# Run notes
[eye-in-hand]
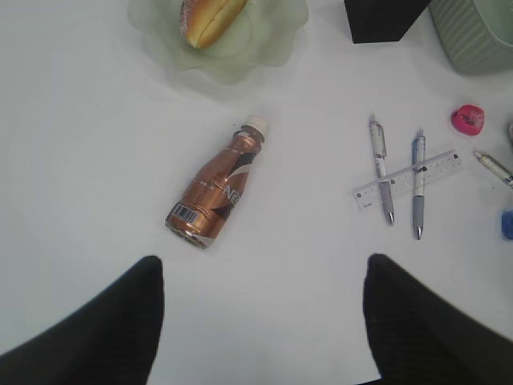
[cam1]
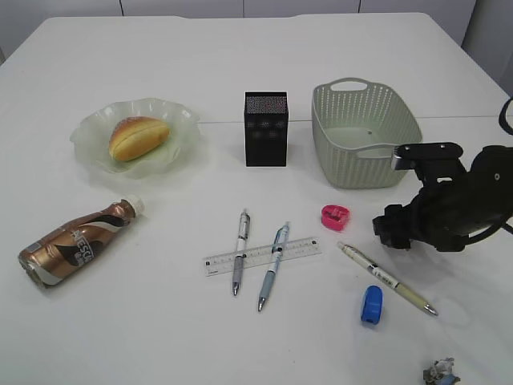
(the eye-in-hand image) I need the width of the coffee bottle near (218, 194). It measures about 0.053 m.
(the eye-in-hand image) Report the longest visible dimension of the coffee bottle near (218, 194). I make the coffee bottle near (218, 194) about 0.160 m.
